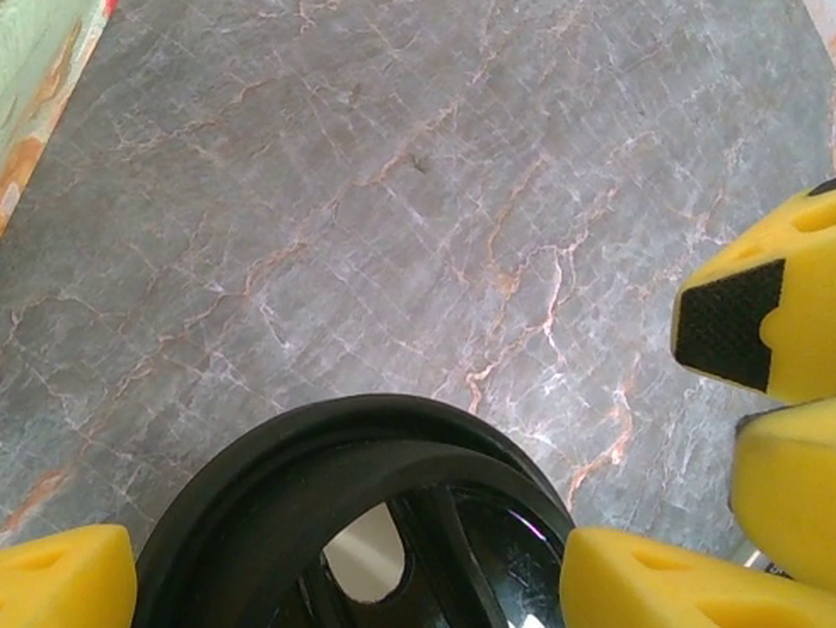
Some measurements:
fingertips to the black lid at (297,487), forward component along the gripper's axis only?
1.2 centimeters.
